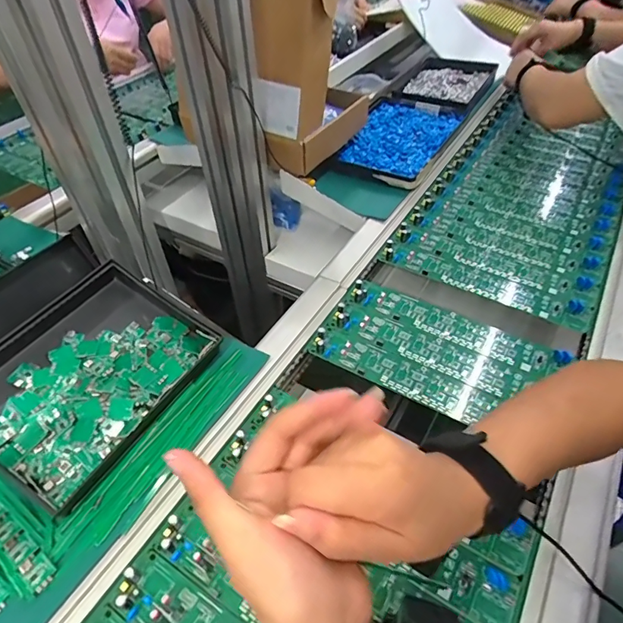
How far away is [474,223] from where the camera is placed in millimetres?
692

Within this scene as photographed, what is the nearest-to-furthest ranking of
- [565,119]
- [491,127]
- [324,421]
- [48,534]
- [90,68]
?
[324,421] → [48,534] → [90,68] → [565,119] → [491,127]

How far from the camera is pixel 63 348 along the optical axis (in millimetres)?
479

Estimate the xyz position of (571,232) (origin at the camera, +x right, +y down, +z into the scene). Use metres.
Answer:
(0.388, -0.118, 0.666)

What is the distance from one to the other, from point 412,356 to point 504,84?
752 mm

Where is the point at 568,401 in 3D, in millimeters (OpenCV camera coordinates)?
(171, 60, 297)

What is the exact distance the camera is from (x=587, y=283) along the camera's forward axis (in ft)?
1.93

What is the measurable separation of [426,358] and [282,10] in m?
0.51

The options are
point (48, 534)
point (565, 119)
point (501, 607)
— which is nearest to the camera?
point (501, 607)

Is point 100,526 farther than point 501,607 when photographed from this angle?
Yes

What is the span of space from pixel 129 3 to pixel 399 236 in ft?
3.84

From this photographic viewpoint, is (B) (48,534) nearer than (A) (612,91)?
Yes

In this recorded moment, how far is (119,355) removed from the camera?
479 millimetres

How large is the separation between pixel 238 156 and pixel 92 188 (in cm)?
26.1

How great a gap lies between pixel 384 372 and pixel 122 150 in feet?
1.25

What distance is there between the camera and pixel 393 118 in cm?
91.0

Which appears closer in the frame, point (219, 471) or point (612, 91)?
point (219, 471)

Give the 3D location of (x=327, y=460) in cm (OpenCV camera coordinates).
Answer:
(0.8, 7.4, 22.2)

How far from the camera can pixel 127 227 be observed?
1.741 ft

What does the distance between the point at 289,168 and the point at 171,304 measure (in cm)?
31.6

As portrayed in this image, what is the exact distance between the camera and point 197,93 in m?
0.68

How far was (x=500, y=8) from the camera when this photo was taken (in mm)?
1268

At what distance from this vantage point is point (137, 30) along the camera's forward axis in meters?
1.31
